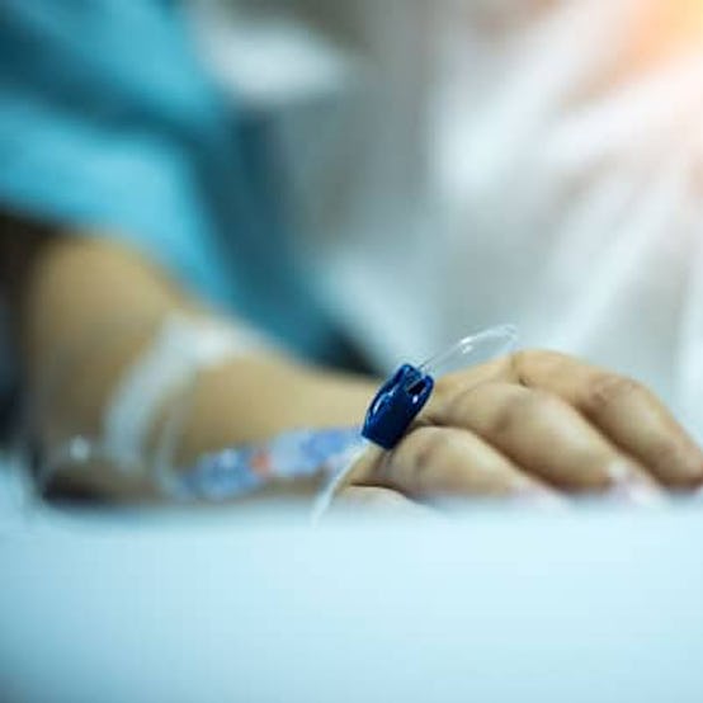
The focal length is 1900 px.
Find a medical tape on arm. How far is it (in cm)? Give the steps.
Location: (165, 380)
Edge pixels: (103, 448), (218, 322)
Apparent size = sqrt((218 - 103)^2 + (448 - 322)^2) = 171 px
Physical size ≈ 7.0 cm
Depth = focal length * physical size / apparent size = 1900 * 7.0 / 171 = 77.8 cm
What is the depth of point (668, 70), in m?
0.673
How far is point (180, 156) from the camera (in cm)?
91.8
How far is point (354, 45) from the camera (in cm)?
90.6
